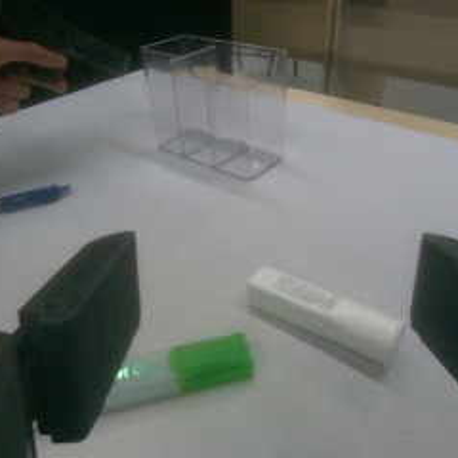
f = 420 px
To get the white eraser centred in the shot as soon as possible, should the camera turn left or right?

Right.

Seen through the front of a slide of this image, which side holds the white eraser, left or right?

Right.

